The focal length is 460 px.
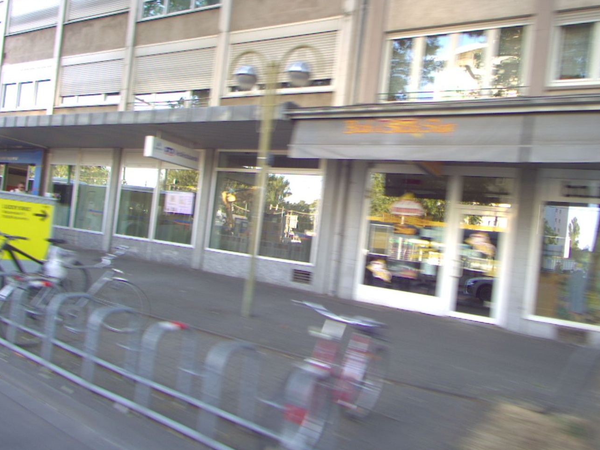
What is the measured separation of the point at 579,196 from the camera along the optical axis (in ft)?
25.9

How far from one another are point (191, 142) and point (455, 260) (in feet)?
22.6

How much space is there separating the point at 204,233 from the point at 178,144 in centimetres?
233

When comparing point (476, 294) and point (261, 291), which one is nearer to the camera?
point (261, 291)

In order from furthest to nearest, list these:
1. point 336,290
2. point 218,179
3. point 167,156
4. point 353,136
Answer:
point 218,179 → point 167,156 → point 336,290 → point 353,136

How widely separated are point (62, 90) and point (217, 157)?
756 centimetres

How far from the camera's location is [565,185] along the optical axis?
804 cm

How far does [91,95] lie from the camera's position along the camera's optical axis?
50.4 ft

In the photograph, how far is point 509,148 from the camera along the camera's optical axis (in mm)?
6395

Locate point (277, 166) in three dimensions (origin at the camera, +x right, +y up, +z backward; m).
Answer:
(-0.56, 1.44, -11.93)

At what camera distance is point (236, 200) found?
12.5 metres

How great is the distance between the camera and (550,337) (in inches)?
312

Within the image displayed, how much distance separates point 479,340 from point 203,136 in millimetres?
7280

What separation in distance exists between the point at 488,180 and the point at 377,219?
10.6 feet

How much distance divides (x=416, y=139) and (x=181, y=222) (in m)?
7.65

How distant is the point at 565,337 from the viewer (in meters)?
7.81

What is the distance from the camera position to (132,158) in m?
13.9

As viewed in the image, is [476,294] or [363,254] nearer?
[363,254]

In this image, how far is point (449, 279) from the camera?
8921 mm

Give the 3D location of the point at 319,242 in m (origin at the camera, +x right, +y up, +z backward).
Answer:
(0.44, -0.39, -10.43)

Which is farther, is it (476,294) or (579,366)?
(476,294)

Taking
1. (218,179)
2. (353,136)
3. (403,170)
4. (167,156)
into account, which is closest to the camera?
(353,136)

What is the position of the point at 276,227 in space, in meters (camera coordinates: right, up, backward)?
(-0.60, -0.07, -11.70)
